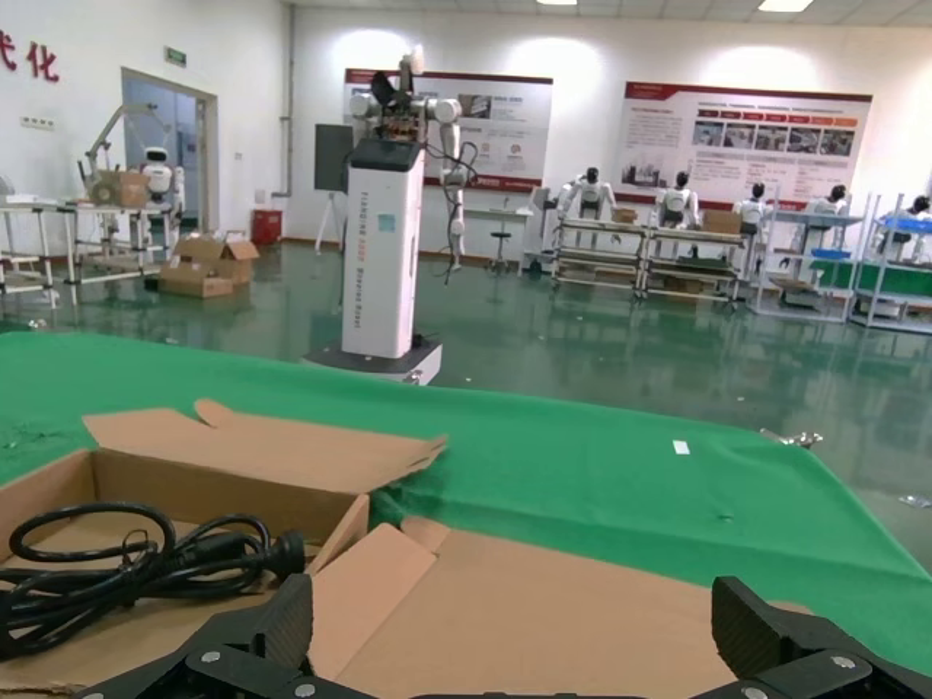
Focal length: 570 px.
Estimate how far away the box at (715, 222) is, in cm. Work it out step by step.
Physical size ~ 35.1 cm
Edges: (702, 221), (740, 224)
Apparent size = sqrt((740 - 702)**2 + (224 - 221)**2) = 38 px
Distance from the camera = focal length * physical size / apparent size = 570 * 35.1 / 38 = 526.5 cm
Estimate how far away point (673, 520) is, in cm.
53.7
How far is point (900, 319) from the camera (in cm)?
523.3
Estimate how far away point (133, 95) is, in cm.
531.1
